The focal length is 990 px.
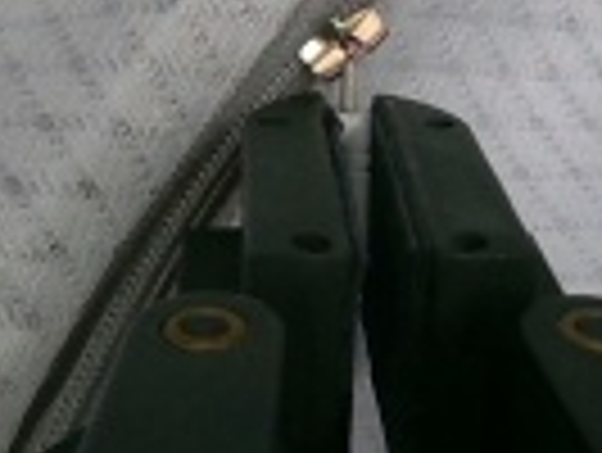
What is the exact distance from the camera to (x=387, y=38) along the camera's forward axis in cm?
11.8

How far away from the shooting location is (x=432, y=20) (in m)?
0.122

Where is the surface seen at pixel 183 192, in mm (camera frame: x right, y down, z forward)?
(-13, -4, 105)

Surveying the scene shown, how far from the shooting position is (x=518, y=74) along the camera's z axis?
0.132 meters

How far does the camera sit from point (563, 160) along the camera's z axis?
129mm

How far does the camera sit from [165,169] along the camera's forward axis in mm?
105

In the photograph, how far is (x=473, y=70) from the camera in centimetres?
12.5

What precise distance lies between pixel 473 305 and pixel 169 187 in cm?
4.1

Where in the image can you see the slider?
(350, 43)

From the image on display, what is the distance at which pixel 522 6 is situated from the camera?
0.435 feet

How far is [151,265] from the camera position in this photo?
105 mm

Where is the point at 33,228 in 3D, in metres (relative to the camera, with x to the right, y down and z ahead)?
(-0.028, 0.000, 0.104)

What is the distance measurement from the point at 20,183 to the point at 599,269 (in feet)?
0.226
